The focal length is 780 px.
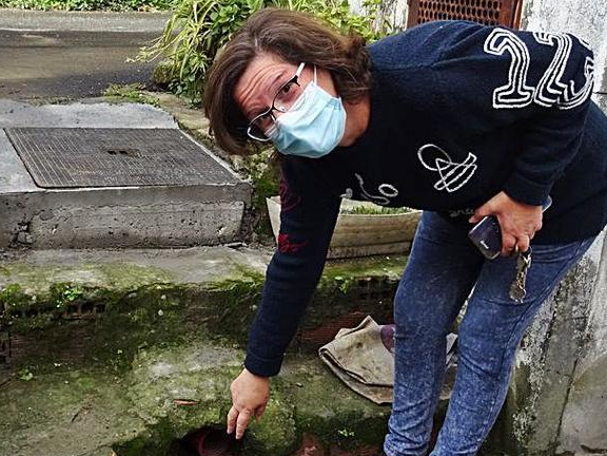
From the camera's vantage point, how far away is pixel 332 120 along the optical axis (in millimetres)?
1633

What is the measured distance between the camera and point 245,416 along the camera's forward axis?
6.88 ft

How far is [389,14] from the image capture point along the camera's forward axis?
13.2ft

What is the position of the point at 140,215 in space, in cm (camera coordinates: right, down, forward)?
(-66, -5, 312)

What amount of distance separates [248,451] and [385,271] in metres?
0.92

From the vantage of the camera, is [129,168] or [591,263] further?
[129,168]

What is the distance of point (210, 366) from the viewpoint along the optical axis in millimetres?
2707

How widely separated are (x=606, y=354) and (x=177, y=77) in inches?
128

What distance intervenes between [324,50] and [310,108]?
13 centimetres

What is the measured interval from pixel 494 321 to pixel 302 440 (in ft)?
3.01

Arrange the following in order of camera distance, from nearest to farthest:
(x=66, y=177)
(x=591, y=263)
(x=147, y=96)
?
(x=591, y=263) < (x=66, y=177) < (x=147, y=96)

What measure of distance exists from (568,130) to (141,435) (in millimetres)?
1549

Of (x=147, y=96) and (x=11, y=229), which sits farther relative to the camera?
(x=147, y=96)

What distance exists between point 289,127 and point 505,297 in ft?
2.67

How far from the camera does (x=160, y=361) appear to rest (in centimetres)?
270

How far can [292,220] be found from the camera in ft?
6.39

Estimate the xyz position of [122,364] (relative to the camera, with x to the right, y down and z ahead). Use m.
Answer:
(-0.65, 0.49, 2.75)

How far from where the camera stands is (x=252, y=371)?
2.06 meters

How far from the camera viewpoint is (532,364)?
2.72 metres

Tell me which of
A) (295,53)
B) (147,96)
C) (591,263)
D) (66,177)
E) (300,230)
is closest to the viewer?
(295,53)

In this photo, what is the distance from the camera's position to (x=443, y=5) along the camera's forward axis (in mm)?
3401

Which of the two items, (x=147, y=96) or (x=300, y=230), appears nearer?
(x=300, y=230)

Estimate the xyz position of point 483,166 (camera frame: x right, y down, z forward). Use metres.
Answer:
(0.41, -0.14, 1.79)
